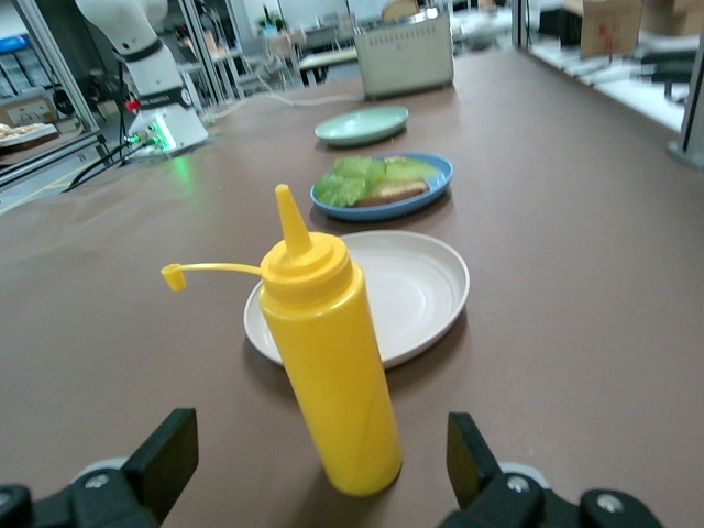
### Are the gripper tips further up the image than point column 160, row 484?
yes

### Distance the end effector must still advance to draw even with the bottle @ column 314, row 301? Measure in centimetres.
0.9

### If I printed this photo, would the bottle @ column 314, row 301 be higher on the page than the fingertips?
yes

